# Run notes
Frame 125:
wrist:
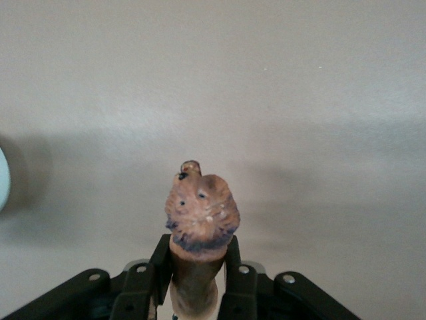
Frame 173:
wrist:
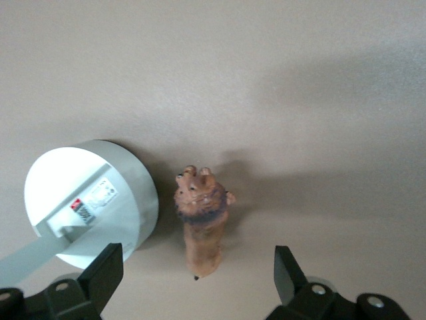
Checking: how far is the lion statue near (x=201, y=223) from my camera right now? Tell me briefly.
About 16 cm.
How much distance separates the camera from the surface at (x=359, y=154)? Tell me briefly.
Roughly 20 cm from the viewpoint.
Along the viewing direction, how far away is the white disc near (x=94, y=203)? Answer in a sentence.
That's 23 cm.
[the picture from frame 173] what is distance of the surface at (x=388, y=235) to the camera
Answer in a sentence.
That's 21 cm.
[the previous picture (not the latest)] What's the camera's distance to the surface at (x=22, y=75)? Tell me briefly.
Around 27 cm.
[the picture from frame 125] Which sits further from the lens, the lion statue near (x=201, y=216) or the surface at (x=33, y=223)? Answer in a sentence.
The farther one is the surface at (x=33, y=223).
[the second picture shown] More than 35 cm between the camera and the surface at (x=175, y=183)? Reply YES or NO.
NO
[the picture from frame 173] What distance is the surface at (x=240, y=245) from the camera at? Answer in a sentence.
It's about 24 cm away.
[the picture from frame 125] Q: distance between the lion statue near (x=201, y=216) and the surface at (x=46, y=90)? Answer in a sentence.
I'd say 26 cm.
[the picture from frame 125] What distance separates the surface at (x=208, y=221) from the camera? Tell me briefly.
Close to 10 cm.
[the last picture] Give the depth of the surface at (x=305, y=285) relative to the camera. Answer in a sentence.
The surface at (x=305, y=285) sits about 11 cm away.
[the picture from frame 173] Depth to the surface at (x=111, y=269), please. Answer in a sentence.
The depth is 14 cm.
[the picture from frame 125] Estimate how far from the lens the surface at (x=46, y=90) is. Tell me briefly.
Maybe 26 cm.
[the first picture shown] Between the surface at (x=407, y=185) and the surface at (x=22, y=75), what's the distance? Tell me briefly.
Best guess: 39 cm.
